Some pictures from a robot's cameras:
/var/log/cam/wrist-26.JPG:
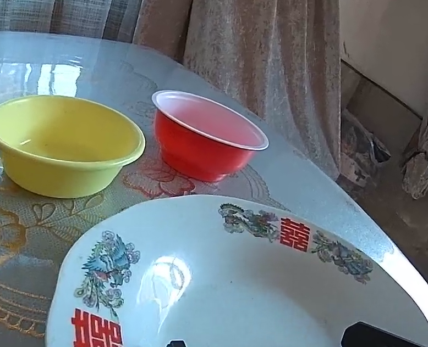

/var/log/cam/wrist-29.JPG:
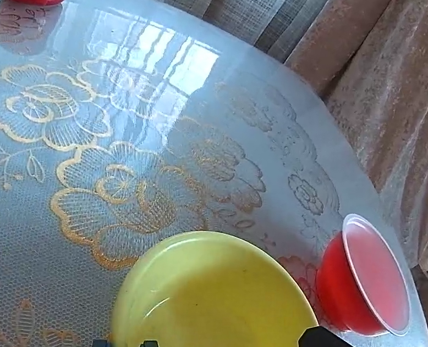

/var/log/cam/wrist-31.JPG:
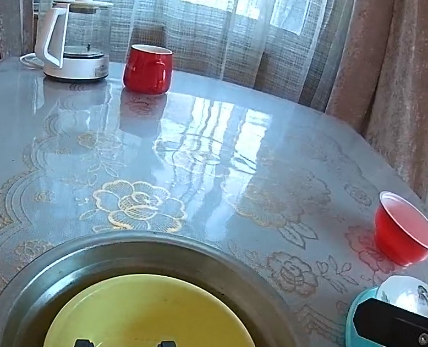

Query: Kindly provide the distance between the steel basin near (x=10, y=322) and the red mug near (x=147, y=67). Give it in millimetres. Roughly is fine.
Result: 541 mm
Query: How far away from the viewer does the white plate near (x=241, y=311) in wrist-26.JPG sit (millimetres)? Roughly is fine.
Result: 167 mm
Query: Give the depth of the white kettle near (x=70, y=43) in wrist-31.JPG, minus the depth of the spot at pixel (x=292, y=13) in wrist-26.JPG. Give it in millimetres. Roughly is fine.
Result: -512 mm
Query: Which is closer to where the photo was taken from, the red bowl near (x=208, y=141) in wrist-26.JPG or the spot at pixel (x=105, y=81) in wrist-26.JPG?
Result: the red bowl near (x=208, y=141) in wrist-26.JPG
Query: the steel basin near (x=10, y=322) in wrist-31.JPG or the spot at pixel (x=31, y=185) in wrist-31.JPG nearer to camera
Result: the steel basin near (x=10, y=322) in wrist-31.JPG
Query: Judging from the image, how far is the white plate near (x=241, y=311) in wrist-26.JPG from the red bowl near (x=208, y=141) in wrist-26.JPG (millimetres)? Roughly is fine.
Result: 147 mm
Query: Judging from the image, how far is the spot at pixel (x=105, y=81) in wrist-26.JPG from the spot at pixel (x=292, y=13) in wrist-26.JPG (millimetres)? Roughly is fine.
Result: 892 mm
